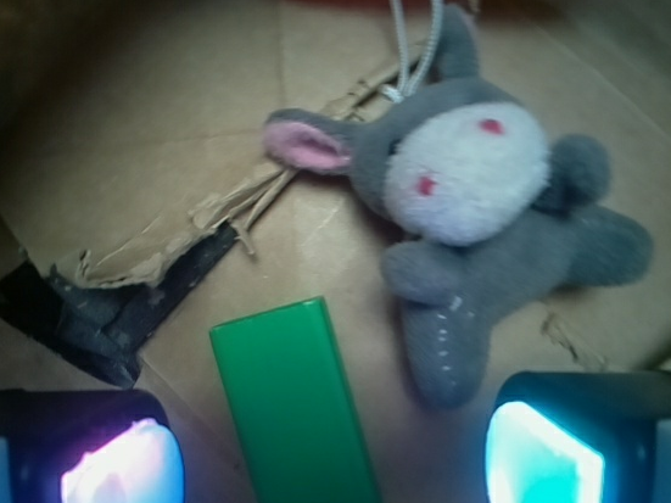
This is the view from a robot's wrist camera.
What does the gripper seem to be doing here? The gripper seems to be hovering open above some items on a cardboard surface, perhaps about to pick one up.
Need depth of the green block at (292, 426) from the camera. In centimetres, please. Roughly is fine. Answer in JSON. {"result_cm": 10}
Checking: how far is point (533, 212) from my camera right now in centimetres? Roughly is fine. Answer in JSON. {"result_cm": 8}
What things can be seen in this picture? A grey plush animal with a cord, a green block, torn cardboard with a black strip, and two glowing gripper tips are in view.
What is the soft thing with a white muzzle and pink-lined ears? A plush animal, likely a donkey
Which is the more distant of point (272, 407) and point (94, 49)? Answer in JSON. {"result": "point (94, 49)"}
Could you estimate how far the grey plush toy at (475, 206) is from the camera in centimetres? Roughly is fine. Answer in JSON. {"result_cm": 7}
